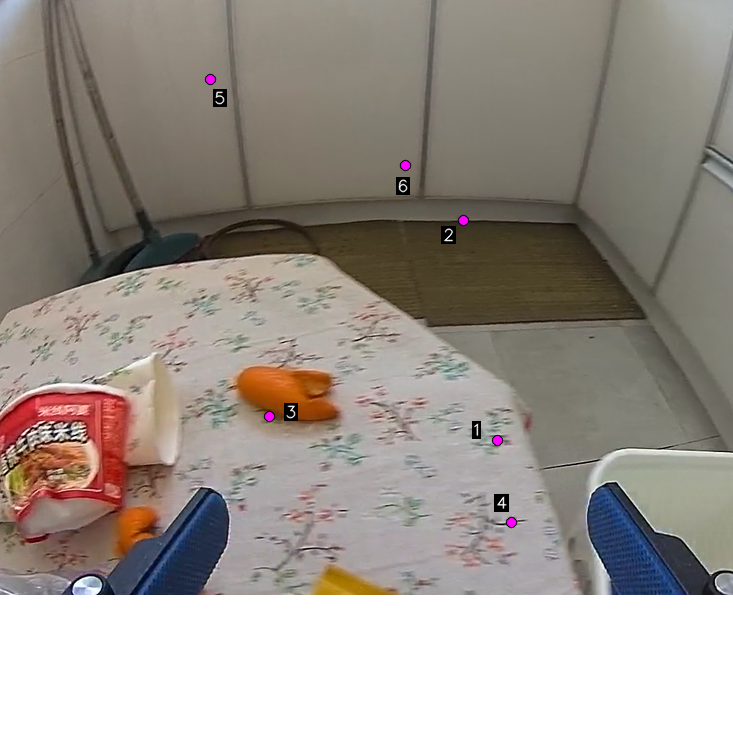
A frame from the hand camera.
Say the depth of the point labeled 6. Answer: 39.1 in
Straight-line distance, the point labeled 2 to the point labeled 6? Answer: 8.8 in
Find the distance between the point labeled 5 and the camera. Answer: 32.6 in
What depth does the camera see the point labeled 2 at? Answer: 43.8 in
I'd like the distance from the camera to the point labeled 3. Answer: 13.4 in
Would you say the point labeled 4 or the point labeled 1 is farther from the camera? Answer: The point labeled 1
